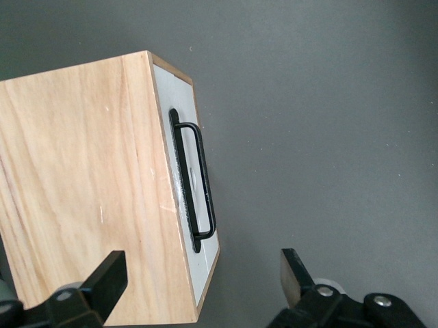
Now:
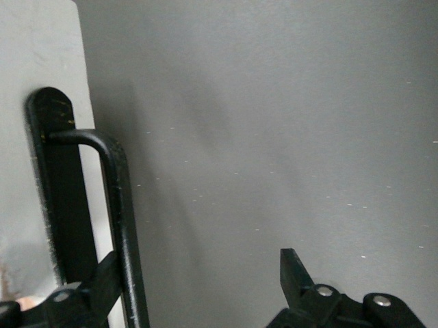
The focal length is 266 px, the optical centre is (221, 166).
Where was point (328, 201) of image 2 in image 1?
[375, 146]
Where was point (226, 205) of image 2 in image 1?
[314, 156]
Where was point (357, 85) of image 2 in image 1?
[385, 78]
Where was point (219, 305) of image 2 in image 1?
[313, 221]
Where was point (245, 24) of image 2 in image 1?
[319, 53]
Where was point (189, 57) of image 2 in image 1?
[288, 73]
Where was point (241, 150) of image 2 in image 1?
[321, 122]
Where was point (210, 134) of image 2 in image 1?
[302, 115]
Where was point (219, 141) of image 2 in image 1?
[308, 119]
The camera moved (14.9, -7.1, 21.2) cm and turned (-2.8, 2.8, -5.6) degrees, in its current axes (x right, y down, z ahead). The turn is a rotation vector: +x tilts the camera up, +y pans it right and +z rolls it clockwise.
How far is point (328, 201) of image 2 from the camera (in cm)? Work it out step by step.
Match in image 1: (375, 146)
Lens distortion: small
Without the rotation = (375, 146) rotated by (2.8, -2.8, 5.6) degrees = (360, 148)
Disparity in y = 148 - 201 = -53 px
Pixels from centre = 148 - 166 = -18 px
Depth = (focal length * move down - pixels from centre * move ahead) / disparity = (266 * (-7.1) - (-18) * 21.2) / (-53) = (-1888.6 - (-381.6)) / (-53) = -1507 / (-53) = 28.4 cm
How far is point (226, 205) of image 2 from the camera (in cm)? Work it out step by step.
Match in image 1: (314, 156)
Lens distortion: small
Without the rotation = (314, 156) rotated by (2.8, -2.8, 5.6) degrees = (301, 152)
Disparity in x = 301 - 226 = 75 px
Pixels from centre = 301 - 221 = 80 px
Depth = (focal length * move right - pixels from centre * move ahead) / disparity = (266 * 14.9 - 80 * 21.2) / 75 = (3963.4 - 1696) / 75 = 2267.4 / 75 = 30.2 cm
